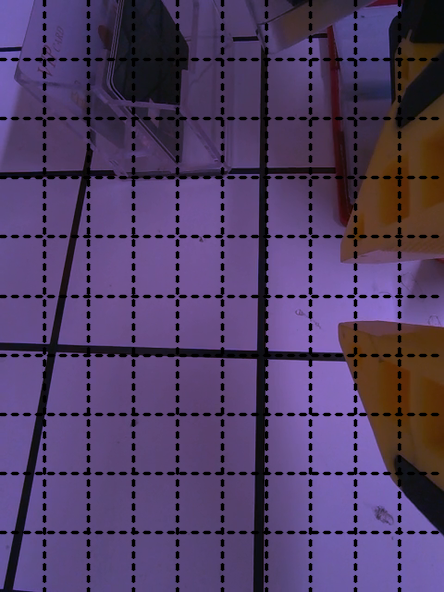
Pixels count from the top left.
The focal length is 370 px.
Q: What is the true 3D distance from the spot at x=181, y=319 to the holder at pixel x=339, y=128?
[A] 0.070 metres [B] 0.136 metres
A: [B]
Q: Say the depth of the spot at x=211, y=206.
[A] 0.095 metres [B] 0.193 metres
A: [B]
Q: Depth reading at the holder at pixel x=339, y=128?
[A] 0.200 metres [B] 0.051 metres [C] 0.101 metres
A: [A]
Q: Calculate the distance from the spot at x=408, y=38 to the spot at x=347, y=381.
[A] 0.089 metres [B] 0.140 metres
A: [B]
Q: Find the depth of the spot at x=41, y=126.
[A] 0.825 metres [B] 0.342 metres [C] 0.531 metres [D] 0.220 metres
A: [D]
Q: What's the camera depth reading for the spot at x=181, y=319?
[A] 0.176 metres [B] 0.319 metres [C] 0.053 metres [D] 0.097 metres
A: [A]
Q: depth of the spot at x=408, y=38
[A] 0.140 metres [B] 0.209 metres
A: [A]
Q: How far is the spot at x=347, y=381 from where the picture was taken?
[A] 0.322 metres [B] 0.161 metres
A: [B]
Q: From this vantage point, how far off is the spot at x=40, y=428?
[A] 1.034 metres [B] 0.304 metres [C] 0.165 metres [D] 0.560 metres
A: [C]
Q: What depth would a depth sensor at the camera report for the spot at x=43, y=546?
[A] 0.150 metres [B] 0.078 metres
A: [A]
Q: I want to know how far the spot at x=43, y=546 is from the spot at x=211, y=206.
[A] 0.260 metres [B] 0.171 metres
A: [B]
